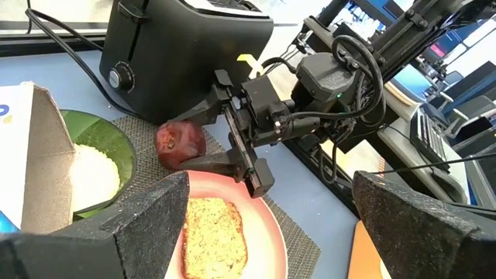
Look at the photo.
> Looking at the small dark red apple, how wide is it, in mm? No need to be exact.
60mm
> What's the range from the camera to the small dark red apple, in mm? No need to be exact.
298mm
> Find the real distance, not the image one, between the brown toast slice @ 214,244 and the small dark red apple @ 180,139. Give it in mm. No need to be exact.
132mm
